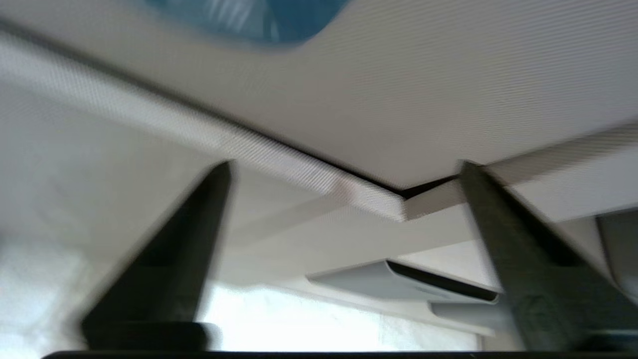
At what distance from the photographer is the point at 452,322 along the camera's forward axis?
828 mm

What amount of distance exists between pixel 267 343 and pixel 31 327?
1.262 feet

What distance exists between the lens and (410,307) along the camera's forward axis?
786 mm

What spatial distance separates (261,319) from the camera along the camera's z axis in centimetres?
65.2

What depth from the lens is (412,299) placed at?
58.7cm

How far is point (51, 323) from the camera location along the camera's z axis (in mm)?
501

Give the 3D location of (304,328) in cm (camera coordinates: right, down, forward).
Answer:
(-2.8, 31.1, 68.8)

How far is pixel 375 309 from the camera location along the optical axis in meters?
0.74

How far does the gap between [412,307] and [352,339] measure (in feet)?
0.56

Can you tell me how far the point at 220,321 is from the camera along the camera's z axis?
61.8 centimetres

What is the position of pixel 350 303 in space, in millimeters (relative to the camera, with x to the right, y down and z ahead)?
(71, 267, 718)

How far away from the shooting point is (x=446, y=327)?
847 millimetres

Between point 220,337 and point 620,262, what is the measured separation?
27.50 inches

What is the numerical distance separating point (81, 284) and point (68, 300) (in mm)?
28
